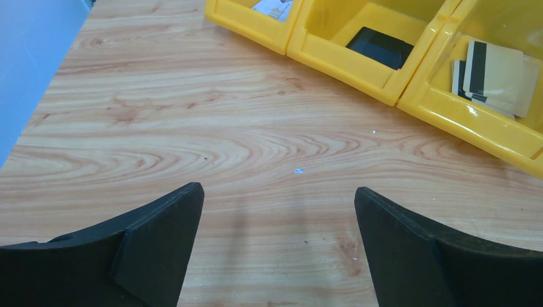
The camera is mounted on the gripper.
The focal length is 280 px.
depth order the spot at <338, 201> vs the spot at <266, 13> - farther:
The spot at <266, 13>
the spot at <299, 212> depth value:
225 mm
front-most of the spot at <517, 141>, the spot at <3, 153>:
The spot at <517, 141>
